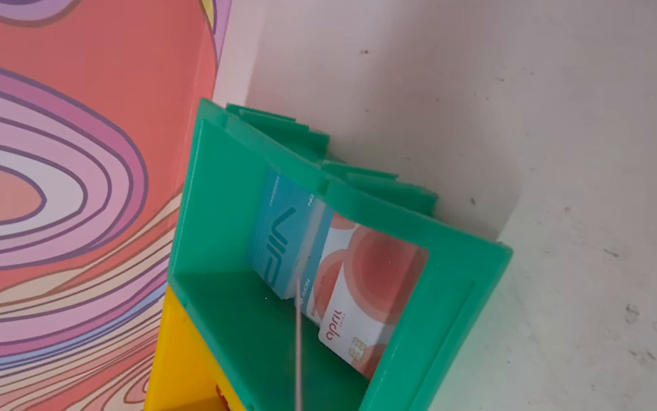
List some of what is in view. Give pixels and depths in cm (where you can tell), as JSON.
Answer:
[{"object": "edge-on credit card", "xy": [300, 380]}, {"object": "green bin", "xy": [438, 340], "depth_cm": 17.6}]

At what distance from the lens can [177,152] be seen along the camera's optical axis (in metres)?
0.45

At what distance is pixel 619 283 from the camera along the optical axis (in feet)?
0.54

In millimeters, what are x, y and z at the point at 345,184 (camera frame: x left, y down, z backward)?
(-6, -6, -163)

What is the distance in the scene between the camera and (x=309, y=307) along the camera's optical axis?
264 mm

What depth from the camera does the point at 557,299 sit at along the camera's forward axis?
0.586ft

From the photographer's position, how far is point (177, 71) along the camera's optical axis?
1.385ft

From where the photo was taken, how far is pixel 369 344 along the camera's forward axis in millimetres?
226

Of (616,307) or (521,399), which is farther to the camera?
(521,399)

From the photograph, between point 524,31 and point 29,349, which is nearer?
point 524,31

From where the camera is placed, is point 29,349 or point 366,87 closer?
point 366,87

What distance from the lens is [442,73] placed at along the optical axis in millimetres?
226

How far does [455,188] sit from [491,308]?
2.26 inches

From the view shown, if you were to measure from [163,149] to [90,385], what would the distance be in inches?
12.19

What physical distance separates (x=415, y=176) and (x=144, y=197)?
0.33 m

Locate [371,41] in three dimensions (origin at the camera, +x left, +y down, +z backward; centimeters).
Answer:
(-2.4, -8.9, -26.4)

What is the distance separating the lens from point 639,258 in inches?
6.33

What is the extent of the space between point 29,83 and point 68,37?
49 millimetres
